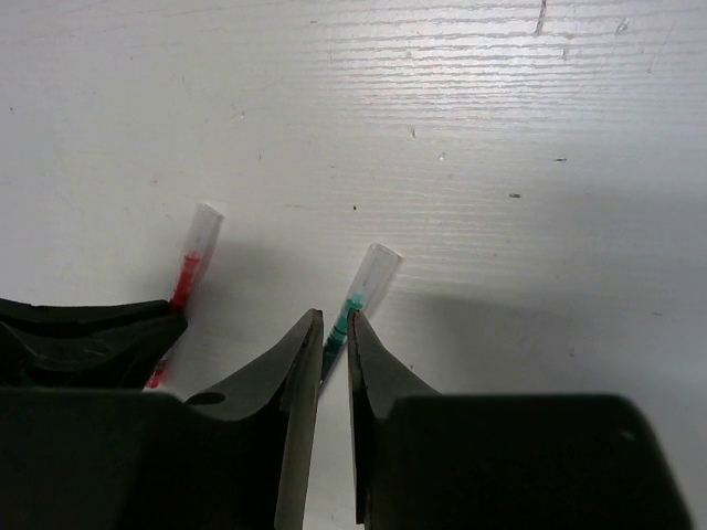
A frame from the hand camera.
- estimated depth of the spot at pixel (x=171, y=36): 0.226 m
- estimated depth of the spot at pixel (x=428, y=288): 0.208 m
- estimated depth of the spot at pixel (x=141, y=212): 0.268 m
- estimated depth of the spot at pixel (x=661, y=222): 0.163 m
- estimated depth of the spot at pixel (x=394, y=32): 0.182 m
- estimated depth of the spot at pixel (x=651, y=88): 0.154 m
